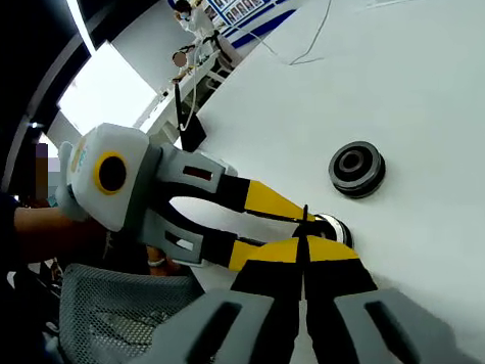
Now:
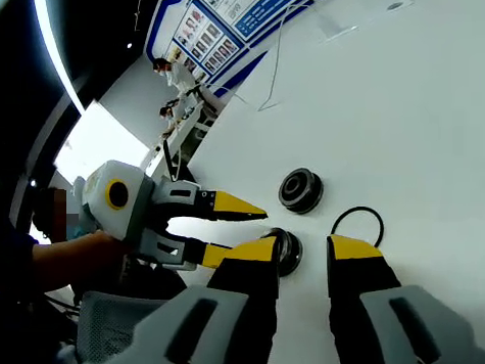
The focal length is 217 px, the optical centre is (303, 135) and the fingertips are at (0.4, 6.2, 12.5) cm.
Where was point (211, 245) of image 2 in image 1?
[239, 241]
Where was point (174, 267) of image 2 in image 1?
[188, 265]
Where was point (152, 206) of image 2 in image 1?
[158, 183]
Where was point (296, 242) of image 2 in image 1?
[349, 234]
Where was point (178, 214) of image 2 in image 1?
[190, 194]
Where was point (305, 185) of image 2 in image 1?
[370, 164]
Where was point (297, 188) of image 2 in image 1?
[360, 167]
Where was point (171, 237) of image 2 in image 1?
[184, 226]
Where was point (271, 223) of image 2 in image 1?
[318, 207]
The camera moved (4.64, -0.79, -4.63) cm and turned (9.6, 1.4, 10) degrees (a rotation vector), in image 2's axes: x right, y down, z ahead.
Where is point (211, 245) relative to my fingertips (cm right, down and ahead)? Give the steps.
In image 1: (239, 241)
Lens distortion: too large to triangulate
Depth by eye ≈ 14.7 cm
Right of the camera ≈ -7.4 cm
Down from the camera ≈ 8.8 cm
From the fingertips = (right, down, depth) - fingertips = (-7.4, 8.8, 14.7) - (0.4, 6.2, 12.5) = (-7.8, 2.6, 2.2) cm
If I closed now, would that point be between the fingertips? no
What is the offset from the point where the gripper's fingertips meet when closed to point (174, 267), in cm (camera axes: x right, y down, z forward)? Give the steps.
In image 1: (188, 265)
Lens distortion: too large to triangulate
Depth by eye ≈ 14.0 cm
Right of the camera ≈ -11.4 cm
Down from the camera ≈ 11.6 cm
From the fingertips = (right, down, depth) - fingertips = (-11.4, 11.6, 14.0) - (0.4, 6.2, 12.5) = (-11.8, 5.4, 1.5) cm
If I closed now, would that point be between the fingertips? no
